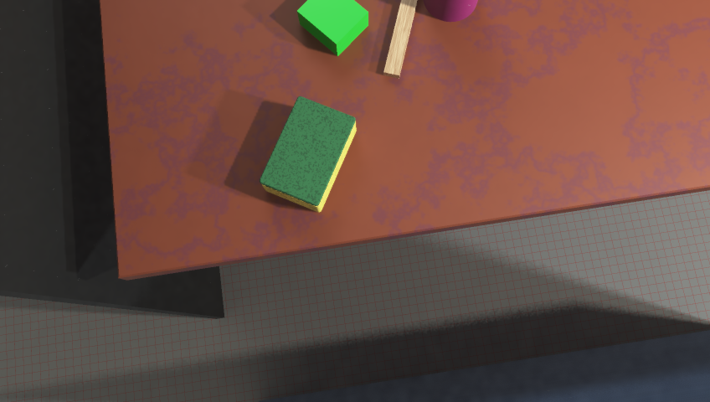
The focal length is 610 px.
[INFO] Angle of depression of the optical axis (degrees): 78°
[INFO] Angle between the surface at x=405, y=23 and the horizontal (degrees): 1°
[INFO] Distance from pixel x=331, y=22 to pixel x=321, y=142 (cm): 15.0 centimeters
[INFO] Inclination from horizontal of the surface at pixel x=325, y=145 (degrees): 0°
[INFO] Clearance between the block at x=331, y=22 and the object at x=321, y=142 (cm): 7.7 centimeters
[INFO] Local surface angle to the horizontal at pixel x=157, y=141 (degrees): 0°
